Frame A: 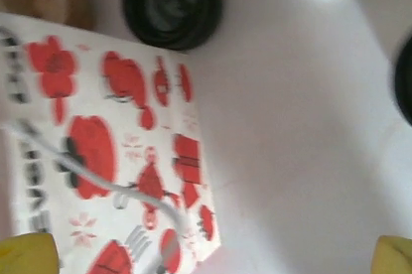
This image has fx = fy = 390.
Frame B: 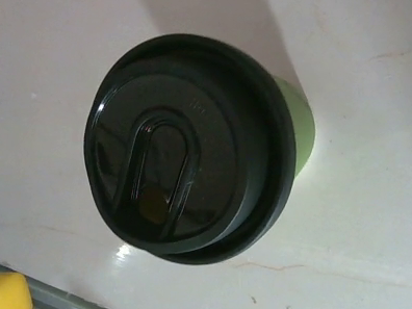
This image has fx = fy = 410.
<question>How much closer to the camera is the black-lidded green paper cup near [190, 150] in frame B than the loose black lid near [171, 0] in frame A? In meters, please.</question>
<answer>0.242 m</answer>
